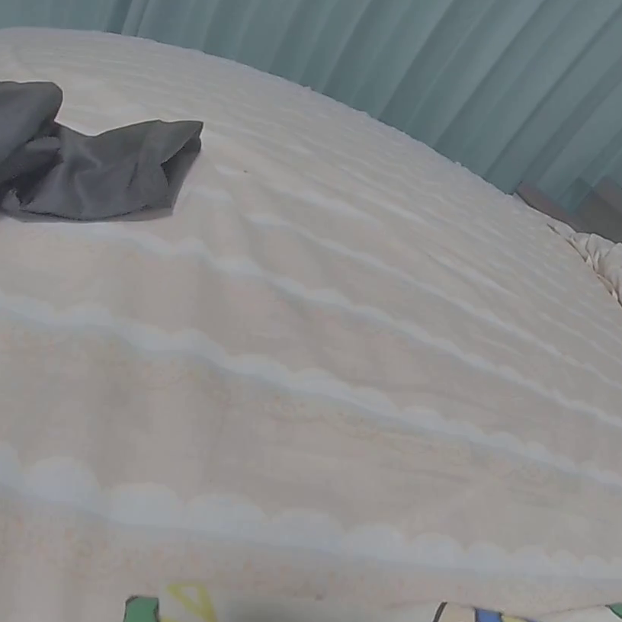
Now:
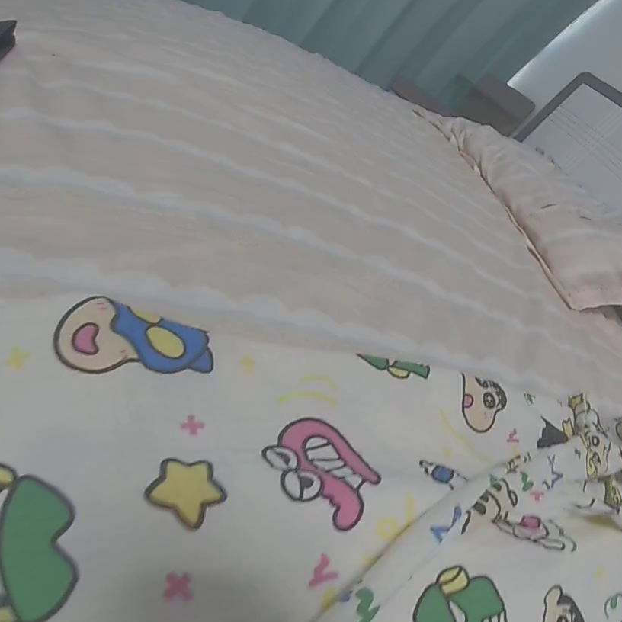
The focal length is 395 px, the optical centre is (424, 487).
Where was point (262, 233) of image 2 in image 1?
[511, 456]
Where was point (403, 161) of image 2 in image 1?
[566, 305]
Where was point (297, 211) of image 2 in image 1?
[525, 415]
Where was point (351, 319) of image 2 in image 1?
[588, 554]
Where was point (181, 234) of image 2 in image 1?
[454, 472]
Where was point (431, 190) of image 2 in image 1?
[595, 341]
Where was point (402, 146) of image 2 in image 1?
[557, 282]
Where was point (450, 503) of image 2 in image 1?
out of view
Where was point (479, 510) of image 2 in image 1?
out of view
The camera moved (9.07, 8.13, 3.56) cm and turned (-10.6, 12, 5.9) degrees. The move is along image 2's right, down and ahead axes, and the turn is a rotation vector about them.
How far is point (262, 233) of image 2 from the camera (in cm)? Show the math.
Same point in image 1: (511, 456)
Lens distortion: too large to triangulate
Depth ≈ 19.2 cm
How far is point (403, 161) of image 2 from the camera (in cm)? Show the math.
Same point in image 1: (566, 305)
Lens distortion: too large to triangulate
Depth ≈ 44.1 cm
